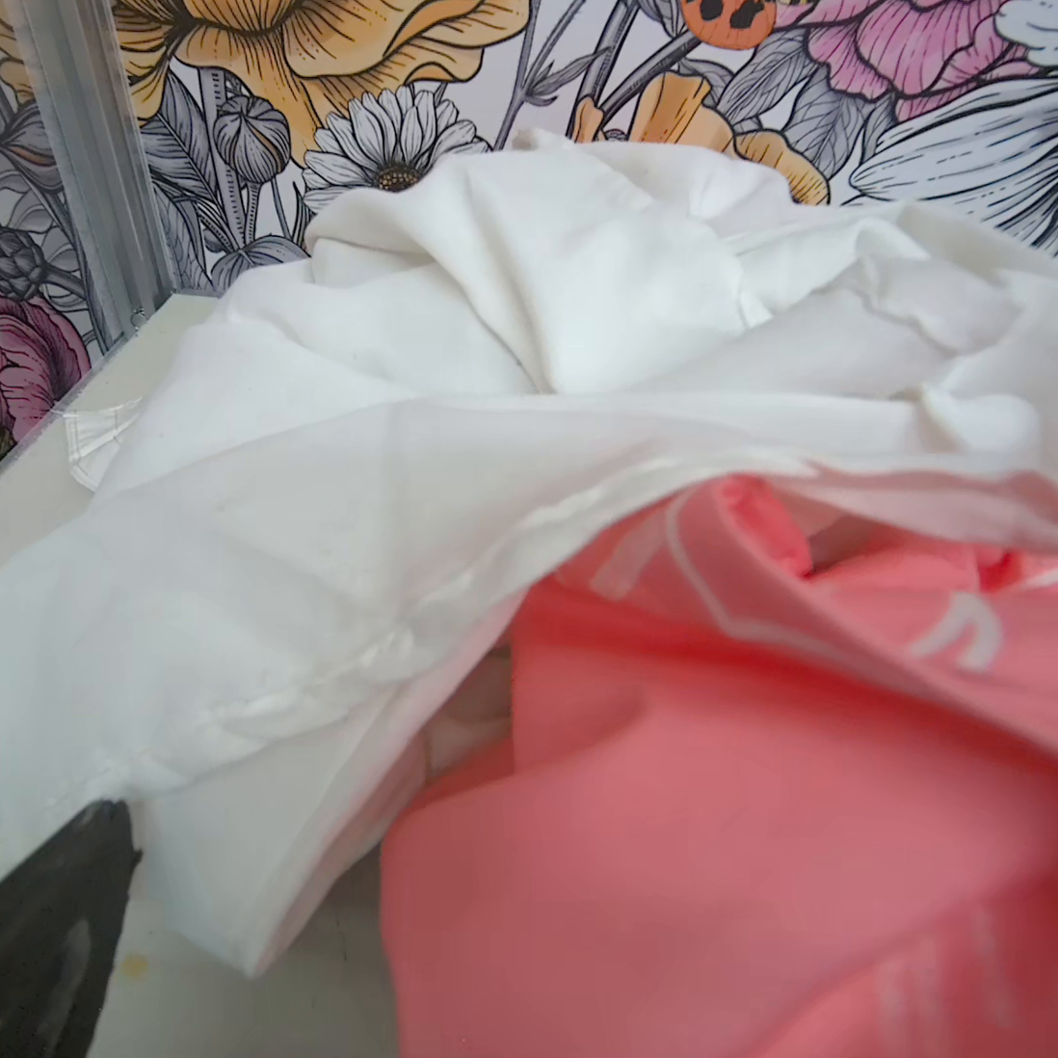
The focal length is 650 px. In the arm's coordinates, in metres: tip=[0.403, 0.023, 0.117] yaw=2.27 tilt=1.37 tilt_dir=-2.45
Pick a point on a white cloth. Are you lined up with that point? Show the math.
White cloth: pixel (565, 332)
Spot straight below the gripper: (433, 1050)
Error right in the image ~ 0.025 m
Error up in the image ~ 0.083 m
Image right, in the arm's axes = (cos(yaw), sin(yaw)) = (cos(2.27), sin(2.27)) = (-0.644, 0.765)
Image up, in the arm's axes = (-sin(yaw), cos(yaw)) = (-0.765, -0.644)
Move = error right * image right + error up * image up = 0.025 * (-0.644, 0.765) + 0.083 * (-0.765, -0.644) = (-0.080, -0.034) m
Target = tip + move = (0.403, 0.023) + (-0.080, -0.034) = (0.323, -0.011) m
Length of the move = sqrt((-0.080)**2 + (-0.034)**2) = 0.087 m
Lined up (within 0.02 m)? 0.087 >= 0.02, so no
